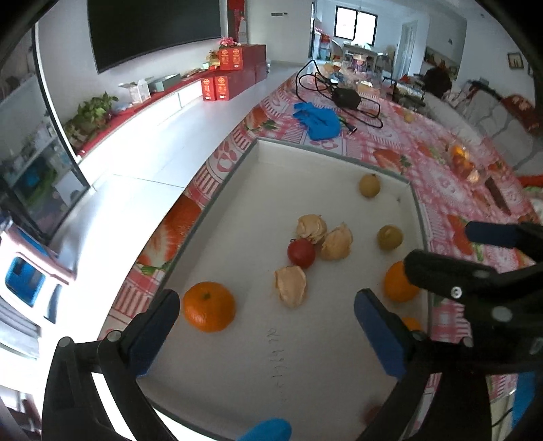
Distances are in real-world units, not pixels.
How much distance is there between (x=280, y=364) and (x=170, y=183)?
1.16 metres

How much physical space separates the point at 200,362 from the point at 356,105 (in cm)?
57.8

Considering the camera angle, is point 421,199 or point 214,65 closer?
point 421,199

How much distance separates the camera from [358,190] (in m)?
0.24

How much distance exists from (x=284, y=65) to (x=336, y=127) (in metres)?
4.52

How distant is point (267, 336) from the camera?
0.472ft

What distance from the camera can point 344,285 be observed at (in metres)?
0.17

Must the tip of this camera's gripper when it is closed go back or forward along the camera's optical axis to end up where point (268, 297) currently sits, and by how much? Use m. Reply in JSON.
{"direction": "forward", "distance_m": 0.032}

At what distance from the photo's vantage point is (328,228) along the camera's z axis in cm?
20.5

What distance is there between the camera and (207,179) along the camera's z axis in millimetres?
220

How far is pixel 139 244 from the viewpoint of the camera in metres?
0.85

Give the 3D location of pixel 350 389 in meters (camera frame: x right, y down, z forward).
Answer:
(0.064, 0.121, 0.115)

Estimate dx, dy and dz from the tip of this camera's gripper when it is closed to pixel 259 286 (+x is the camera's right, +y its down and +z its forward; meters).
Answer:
(-0.005, 0.011, 0.038)

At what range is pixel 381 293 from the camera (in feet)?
0.53

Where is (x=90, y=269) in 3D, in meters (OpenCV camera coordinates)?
(-0.879, 0.191, 0.751)

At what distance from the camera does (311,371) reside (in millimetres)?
127

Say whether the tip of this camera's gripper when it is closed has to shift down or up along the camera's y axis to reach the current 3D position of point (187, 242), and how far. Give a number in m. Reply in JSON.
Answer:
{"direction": "up", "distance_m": 0.026}

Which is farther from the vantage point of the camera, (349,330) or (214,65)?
(214,65)

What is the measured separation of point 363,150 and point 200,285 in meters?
0.32

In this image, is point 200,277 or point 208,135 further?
point 208,135

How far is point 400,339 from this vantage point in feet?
0.20

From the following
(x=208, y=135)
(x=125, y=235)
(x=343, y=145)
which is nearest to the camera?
(x=343, y=145)

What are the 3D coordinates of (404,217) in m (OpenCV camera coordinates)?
(0.168, -0.016, 0.213)

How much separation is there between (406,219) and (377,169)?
7.1 centimetres

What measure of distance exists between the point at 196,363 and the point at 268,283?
0.09 m

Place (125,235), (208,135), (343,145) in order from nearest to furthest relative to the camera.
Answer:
1. (343,145)
2. (125,235)
3. (208,135)

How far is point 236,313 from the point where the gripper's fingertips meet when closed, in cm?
4.5
